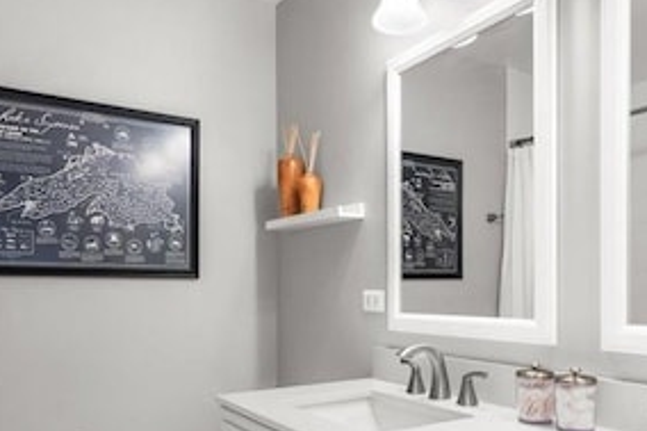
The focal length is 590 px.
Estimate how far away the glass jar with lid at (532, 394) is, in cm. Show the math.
Endpoints: (534, 364), (534, 425)
Real size ≈ 13.4 cm
Size in pixels = 425 - 364 = 61 px
Depth = focal length × real size / size in pixels = 590 × 13.4 / 61 = 129.6 cm
